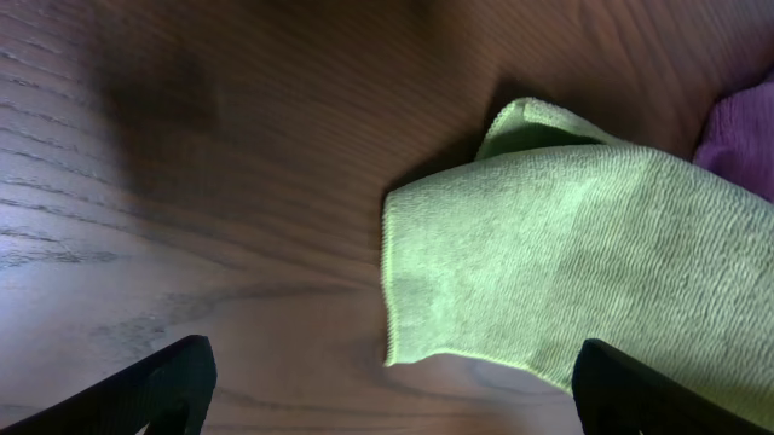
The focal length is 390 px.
| the purple cloth at (734, 151) forward offset from fingertips along the gripper's pointing direction | 10.3 inches. |
| sideways move to the purple cloth at (734, 151) | Right 11.9 inches. |
